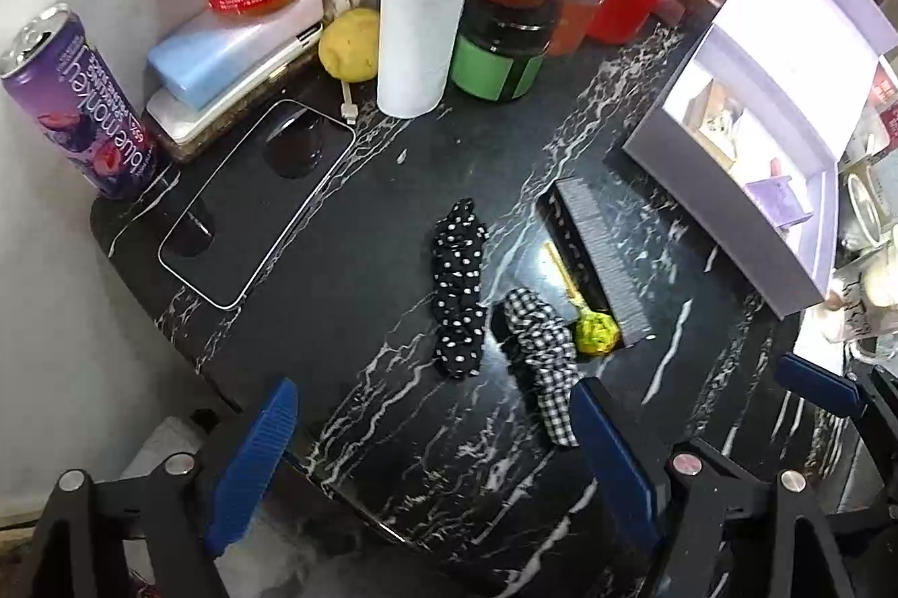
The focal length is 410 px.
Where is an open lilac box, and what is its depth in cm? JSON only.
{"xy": [728, 210], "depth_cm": 25.7}
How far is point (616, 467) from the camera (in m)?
0.079
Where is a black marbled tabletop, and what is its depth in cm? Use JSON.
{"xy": [363, 230], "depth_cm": 25.0}
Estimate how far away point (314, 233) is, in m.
0.245
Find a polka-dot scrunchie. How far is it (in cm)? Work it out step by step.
Pixel: (460, 283)
Endpoints: (433, 288), (481, 289)
Apparent size = √((481 - 433)² + (289 - 288)²) = 48 px
Actual size ≈ 2.6 cm
Distance from the camera = focal length × actual size / apparent size = 410 × 2.6 / 48 = 22.2 cm
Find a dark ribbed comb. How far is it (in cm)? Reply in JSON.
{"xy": [600, 263], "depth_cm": 24.2}
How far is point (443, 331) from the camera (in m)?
0.223
